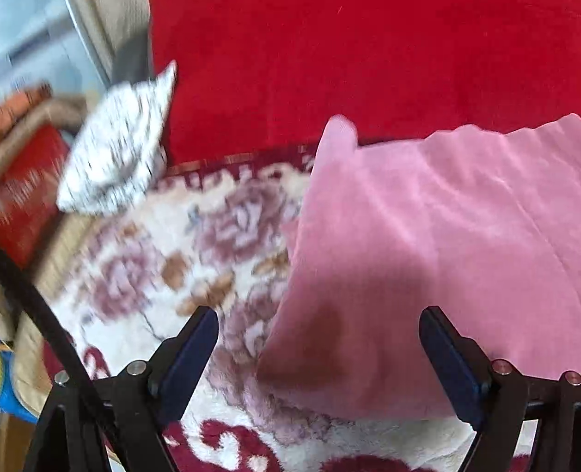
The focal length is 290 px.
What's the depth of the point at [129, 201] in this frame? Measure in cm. 49.0 cm
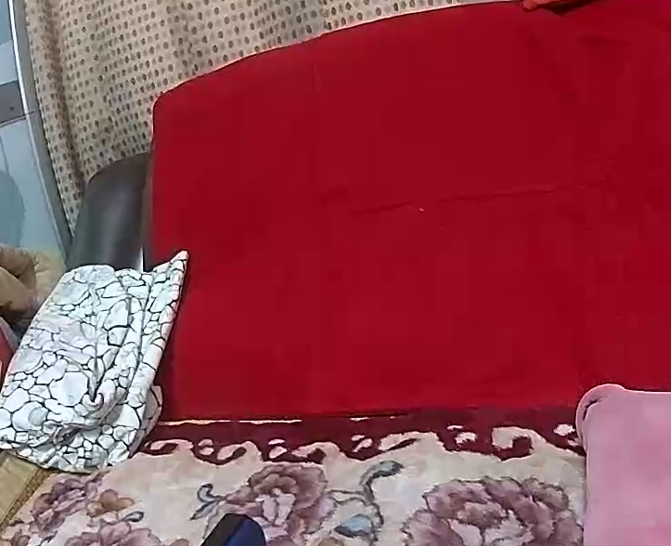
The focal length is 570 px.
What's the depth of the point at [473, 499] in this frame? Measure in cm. 43.4 cm
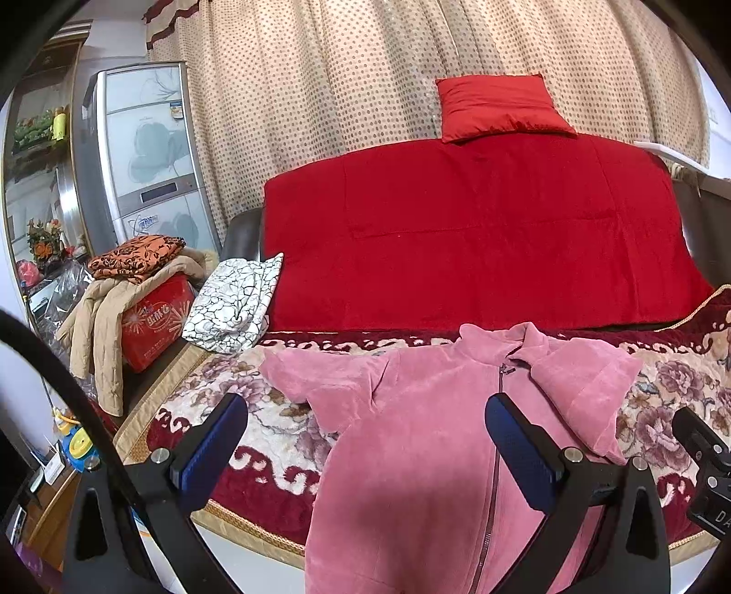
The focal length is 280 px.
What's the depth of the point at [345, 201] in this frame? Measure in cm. 73.8 cm
